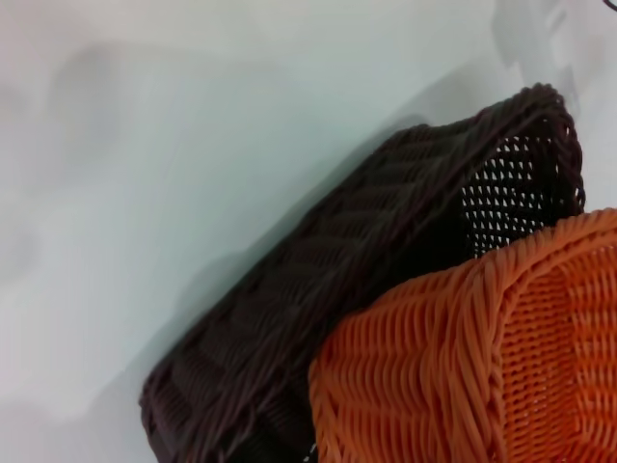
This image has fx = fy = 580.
**Question:** Which one is deeper in the image, pixel <469, 248> or the brown basket at pixel <318, 300>? Reply in plain English.
**Answer:** I'd go with pixel <469, 248>.

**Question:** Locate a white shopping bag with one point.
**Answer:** I can't spot any white shopping bag.

**Question:** What's the depth to pixel <44, 181>, in centimetres? Reply in plain English.
**Answer:** Roughly 23.7 cm.

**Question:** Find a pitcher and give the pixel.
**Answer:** I'd need a view that shows the pitcher, and this one doesn't.

